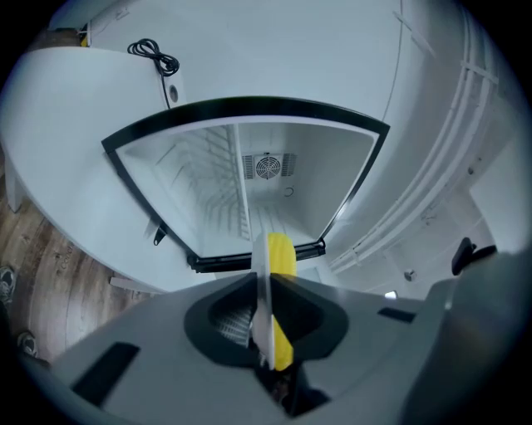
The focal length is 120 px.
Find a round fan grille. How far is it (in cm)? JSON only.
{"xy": [268, 167], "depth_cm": 38.5}
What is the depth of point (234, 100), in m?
0.103
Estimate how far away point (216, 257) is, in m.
0.386
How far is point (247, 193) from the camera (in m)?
0.472
